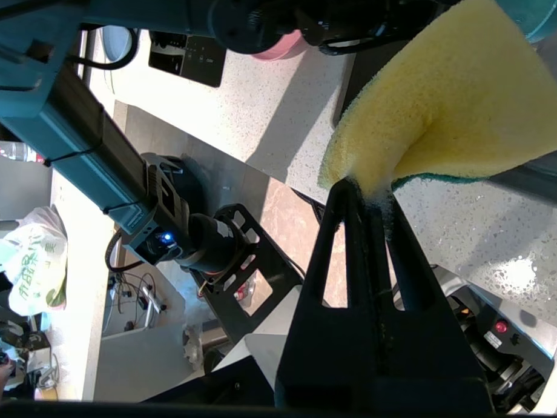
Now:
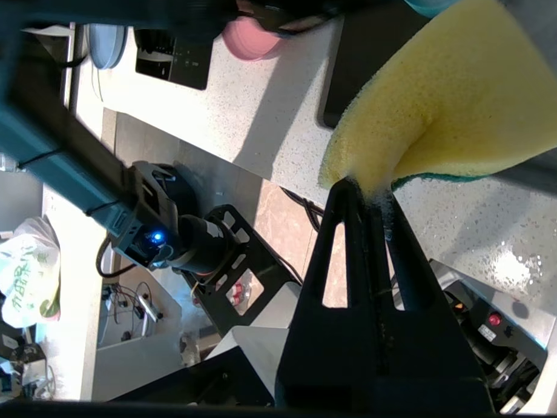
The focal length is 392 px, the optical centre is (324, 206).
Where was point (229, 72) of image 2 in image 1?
[243, 70]
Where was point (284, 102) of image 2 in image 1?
[299, 103]
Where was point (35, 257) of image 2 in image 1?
[42, 246]
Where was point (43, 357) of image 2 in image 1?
[48, 345]
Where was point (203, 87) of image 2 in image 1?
[216, 84]
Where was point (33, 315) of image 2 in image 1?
[39, 304]
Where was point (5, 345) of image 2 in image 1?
[11, 332]
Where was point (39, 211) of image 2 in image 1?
[47, 200]
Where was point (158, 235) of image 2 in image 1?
[168, 235]
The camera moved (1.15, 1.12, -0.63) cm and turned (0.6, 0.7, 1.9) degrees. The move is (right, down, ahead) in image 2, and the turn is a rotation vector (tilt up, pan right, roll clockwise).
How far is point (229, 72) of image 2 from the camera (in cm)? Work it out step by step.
In image 1: (243, 70)
Lens distortion: small
Without the rotation = (243, 70) rotated by (-0.6, -0.7, -1.9) degrees = (234, 77)
Disparity in x = 234 − 229 = 5 px, too small to triangulate
Estimated depth ≈ 65.7 cm
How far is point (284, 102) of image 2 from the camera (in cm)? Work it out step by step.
In image 1: (299, 103)
Lens distortion: small
Without the rotation = (299, 103) rotated by (-0.6, -0.7, -1.9) degrees = (291, 108)
Disparity in x = 291 − 284 = 7 px, too small to triangulate
Estimated depth ≈ 56.6 cm
